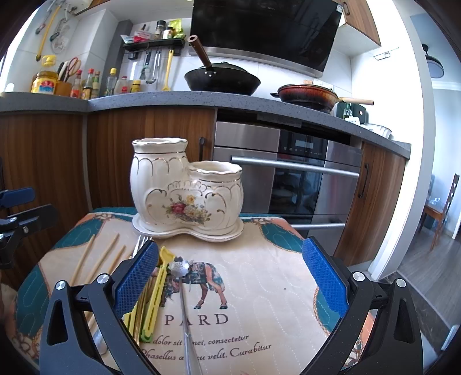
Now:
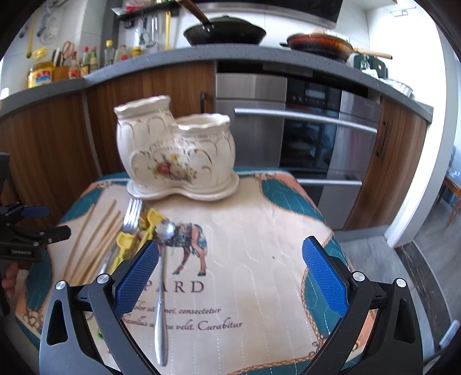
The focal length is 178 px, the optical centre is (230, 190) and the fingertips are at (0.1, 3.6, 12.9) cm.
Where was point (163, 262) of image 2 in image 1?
[182, 297]
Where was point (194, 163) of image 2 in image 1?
[210, 206]
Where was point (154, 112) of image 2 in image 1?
[173, 152]
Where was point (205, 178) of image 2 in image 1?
[218, 220]
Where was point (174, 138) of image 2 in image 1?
[191, 180]
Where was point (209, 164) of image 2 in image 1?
[223, 208]
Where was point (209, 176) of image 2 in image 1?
[222, 219]
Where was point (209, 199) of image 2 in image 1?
[219, 240]
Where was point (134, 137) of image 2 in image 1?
[153, 174]
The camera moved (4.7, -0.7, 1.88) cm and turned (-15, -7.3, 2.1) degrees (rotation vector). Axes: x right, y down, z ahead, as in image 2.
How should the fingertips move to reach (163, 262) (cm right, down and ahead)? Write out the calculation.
Same point in image 1: (182, 297)
Lens distortion: noticeable, but triangulation still works here
With the camera's turn undone = (182, 297) rotated by (15, 7.3, -2.1) degrees = (212, 240)
Parallax in x = 212 − 163 = 49 px
Pixels from centre = 212 − 230 = -18 px
Depth = (focal length × move right − pixels from centre × move ahead) / parallax = (178 × 4.7 − (-18) × 1.88) / 49 = (836.6 − (-33.84)) / 49 = 870.44 / 49 = 17.8 cm
Right of the camera ≈ -7.5 cm
Down from the camera ≈ 8.0 cm
From the fingertips = (right, down, depth) − fingertips = (-7.5, 8.0, 17.8) − (0.1, 3.6, 12.9) = (-7.6, 4.4, 4.9) cm
Between the fingers? no
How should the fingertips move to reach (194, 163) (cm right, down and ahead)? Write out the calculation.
Same point in image 1: (210, 206)
Lens distortion: small
With the camera's turn undone = (210, 206) rotated by (15, 7.3, -2.1) degrees = (233, 159)
Parallax in x = 233 − 194 = 39 px
Pixels from centre = 233 − 230 = 3 px
Depth = (focal length × move right − pixels from centre × move ahead) / parallax = (178 × 4.7 − 3 × 1.88) / 39 = (836.6 − 5.64) / 39 = 830.96 / 39 = 21.3 cm
Right of the camera ≈ -4.5 cm
Down from the camera ≈ -3.3 cm
From the fingertips = (right, down, depth) − fingertips = (-4.5, -3.3, 21.3) − (0.1, 3.6, 12.9) = (-4.6, -6.9, 8.4) cm
Between the fingers? no
